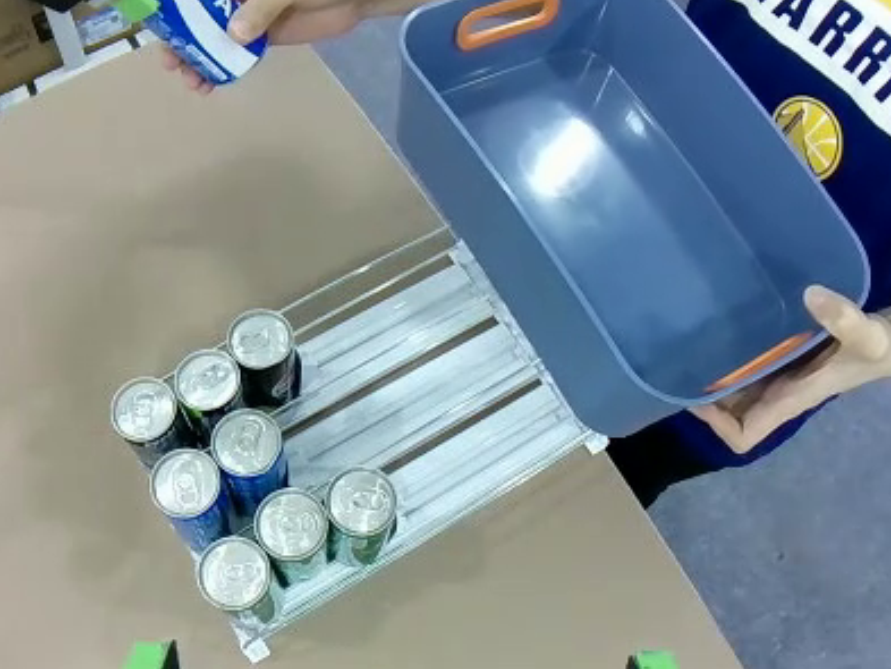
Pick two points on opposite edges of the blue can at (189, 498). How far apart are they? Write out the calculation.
Actual span ~ 4.6 cm
Edges: (166, 514), (219, 479)
Span in the image = sqrt((219 - 166)**2 + (514 - 479)**2) = 64 px
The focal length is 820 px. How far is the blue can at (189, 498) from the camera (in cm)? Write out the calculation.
Depth = focal length * actual span / span in the image = 820 * 4.6 / 64 = 58.9 cm
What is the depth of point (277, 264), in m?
0.794
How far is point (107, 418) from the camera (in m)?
0.733
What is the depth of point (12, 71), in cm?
181.7
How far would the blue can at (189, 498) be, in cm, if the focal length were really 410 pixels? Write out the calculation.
Depth = focal length * actual span / span in the image = 410 * 4.6 / 64 = 29.5 cm
